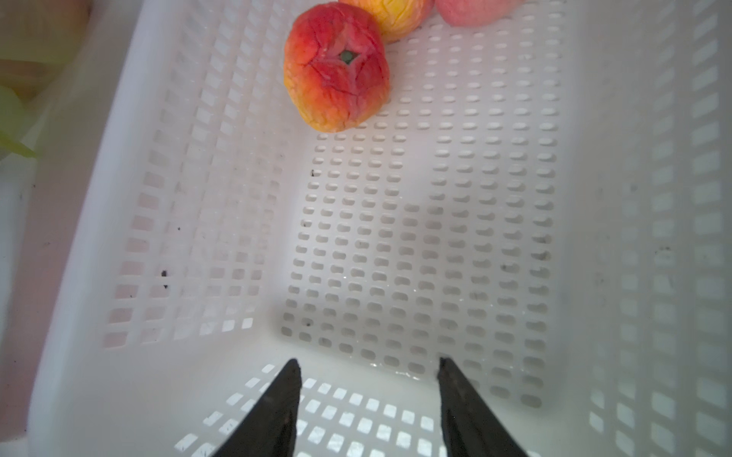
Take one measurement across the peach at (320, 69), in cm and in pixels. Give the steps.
True span ≈ 6.6 cm
Edge pixels: (284, 78), (384, 55)
Apparent span = √((384 − 284)² + (78 − 55)²) = 103 px
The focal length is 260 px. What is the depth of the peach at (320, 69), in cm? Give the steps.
Depth = focal length × true span ÷ apparent span = 260 × 6.6 ÷ 103 = 16.7 cm
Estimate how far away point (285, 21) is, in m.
0.19
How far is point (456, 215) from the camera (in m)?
0.17
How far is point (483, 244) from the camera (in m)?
0.16
